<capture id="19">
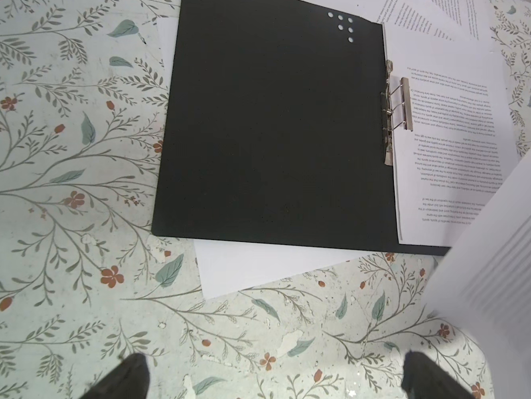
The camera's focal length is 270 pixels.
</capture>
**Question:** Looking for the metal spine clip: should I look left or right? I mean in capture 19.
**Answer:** right

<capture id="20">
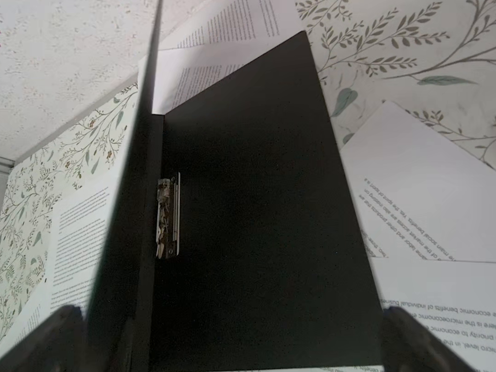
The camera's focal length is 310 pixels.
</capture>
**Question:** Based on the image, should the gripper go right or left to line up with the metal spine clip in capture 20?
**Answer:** left

